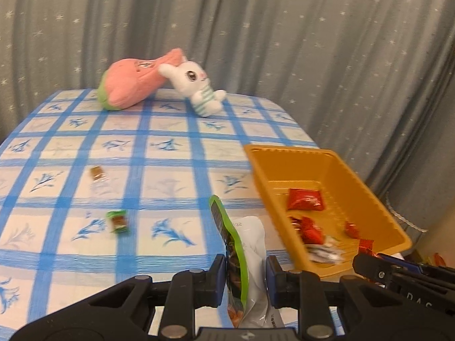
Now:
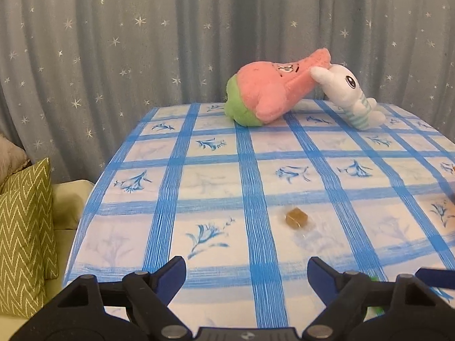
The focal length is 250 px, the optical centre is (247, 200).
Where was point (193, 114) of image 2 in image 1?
[81, 98]
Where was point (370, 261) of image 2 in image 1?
[132, 205]
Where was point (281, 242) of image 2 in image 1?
[81, 187]
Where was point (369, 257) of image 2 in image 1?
[133, 202]
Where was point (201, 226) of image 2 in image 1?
[44, 174]
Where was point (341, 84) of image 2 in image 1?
[181, 78]
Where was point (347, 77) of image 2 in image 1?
[189, 72]
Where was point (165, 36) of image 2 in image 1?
[74, 32]
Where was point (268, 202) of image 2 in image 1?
[89, 162]
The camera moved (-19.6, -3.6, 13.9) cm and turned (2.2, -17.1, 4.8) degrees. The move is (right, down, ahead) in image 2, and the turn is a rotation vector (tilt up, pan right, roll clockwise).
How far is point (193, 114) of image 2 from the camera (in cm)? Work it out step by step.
In image 1: (81, 98)
Lens distortion: too large to triangulate
Depth by eye ≈ 57.2 cm
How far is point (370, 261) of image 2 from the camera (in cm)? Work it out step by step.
In image 1: (132, 205)
Lens distortion: too large to triangulate
Depth by eye ≈ 24.3 cm
